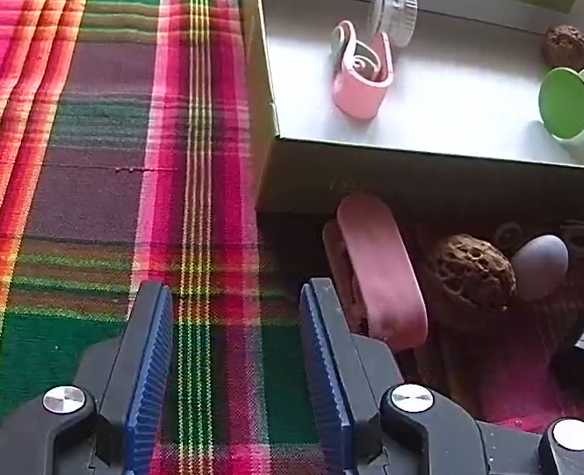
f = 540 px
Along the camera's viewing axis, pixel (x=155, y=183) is 17.9 cm out.
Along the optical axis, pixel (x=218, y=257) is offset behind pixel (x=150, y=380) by 7.8 cm.
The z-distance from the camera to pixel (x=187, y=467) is 13.1 cm.
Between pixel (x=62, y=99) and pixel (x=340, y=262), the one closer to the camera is pixel (x=340, y=262).
